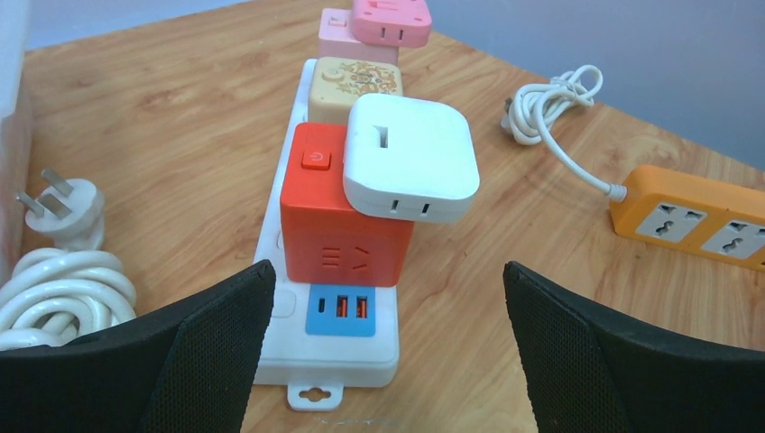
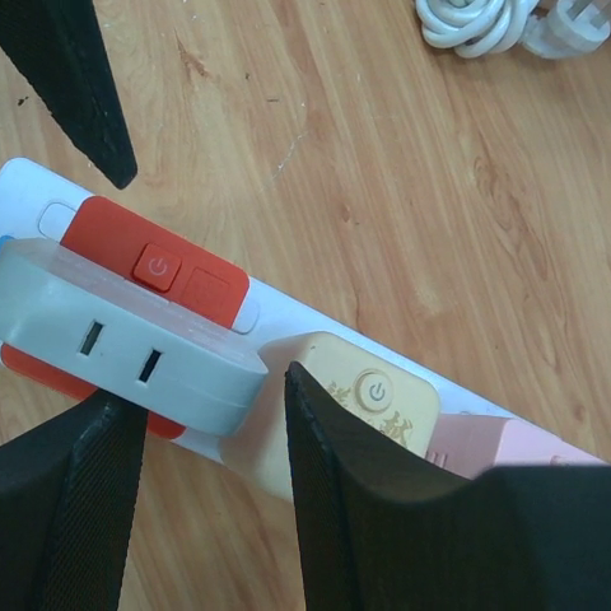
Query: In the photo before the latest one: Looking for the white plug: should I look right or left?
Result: Left.
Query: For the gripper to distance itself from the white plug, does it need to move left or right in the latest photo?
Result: Right.
